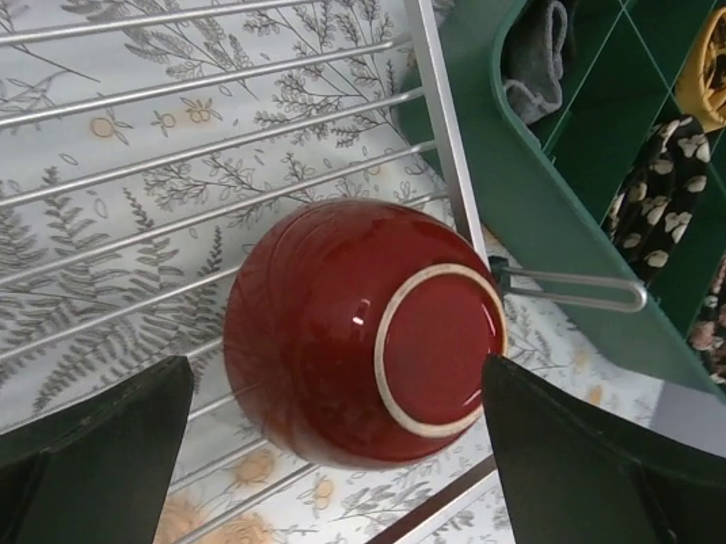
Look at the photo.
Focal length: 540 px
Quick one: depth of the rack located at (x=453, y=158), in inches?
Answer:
9.2
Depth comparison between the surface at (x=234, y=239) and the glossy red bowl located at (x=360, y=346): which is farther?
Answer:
surface at (x=234, y=239)
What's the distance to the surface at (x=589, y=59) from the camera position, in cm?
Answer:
28.0
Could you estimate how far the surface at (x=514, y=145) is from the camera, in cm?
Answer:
24.4
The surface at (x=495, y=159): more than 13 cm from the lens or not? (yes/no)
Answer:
Yes
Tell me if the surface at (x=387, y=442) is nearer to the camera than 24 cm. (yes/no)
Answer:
Yes
